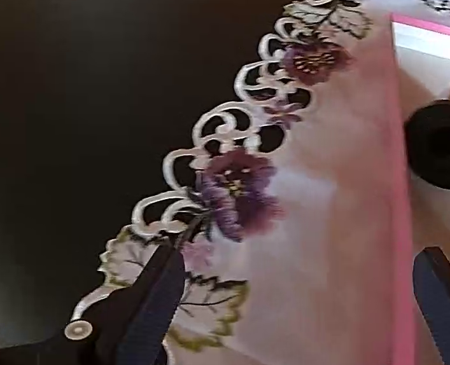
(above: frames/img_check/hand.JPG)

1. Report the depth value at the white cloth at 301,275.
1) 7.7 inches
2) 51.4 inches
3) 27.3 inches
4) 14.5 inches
1
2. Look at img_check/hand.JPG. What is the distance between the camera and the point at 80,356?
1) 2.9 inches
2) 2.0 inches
1
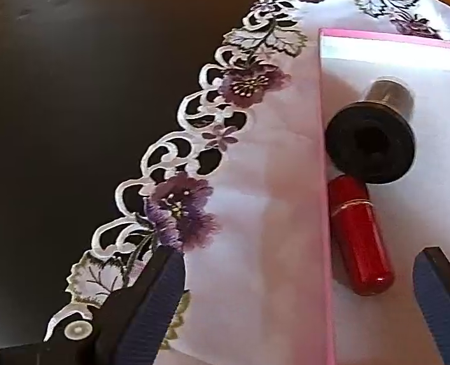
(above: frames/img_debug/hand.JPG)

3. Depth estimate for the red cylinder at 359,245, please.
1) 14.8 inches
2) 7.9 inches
2
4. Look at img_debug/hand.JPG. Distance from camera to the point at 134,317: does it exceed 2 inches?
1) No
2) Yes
2
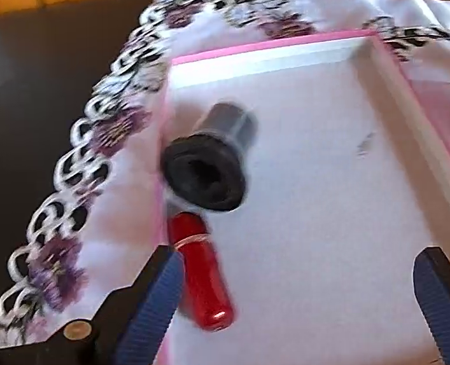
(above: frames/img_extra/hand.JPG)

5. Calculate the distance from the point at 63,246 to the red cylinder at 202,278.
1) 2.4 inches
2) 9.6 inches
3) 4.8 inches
3
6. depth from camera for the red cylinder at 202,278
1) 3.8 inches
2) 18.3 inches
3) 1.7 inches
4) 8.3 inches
4
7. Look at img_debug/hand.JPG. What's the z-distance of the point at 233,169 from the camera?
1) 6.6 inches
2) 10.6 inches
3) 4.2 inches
2
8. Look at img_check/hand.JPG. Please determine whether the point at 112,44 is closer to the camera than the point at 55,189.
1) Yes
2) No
2
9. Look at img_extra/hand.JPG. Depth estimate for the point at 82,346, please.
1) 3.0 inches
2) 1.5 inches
1
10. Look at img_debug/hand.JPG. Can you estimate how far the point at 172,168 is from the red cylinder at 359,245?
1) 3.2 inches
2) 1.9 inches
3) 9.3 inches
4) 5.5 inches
4
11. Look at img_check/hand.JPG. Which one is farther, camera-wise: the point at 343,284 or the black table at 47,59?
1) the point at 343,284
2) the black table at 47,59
2
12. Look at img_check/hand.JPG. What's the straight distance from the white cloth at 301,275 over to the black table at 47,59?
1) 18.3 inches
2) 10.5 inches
2
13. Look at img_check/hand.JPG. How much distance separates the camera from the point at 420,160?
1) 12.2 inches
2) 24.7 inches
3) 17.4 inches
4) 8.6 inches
4
